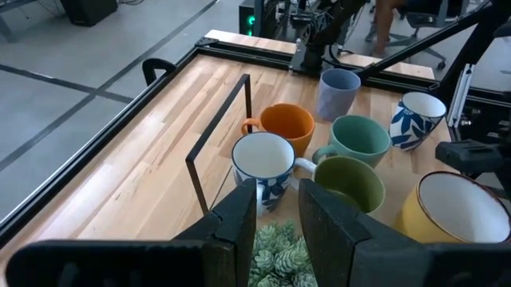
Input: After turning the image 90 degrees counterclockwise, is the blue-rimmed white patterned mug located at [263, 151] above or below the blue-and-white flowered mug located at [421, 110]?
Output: Below
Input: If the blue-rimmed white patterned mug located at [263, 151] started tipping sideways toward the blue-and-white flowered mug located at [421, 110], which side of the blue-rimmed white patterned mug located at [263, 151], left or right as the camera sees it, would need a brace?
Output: Right
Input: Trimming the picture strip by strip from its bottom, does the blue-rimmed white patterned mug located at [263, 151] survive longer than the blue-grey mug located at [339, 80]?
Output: No
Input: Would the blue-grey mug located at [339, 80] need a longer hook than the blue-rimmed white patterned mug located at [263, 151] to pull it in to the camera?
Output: Yes
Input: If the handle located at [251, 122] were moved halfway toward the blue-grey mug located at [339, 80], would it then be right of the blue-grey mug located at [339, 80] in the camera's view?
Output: No
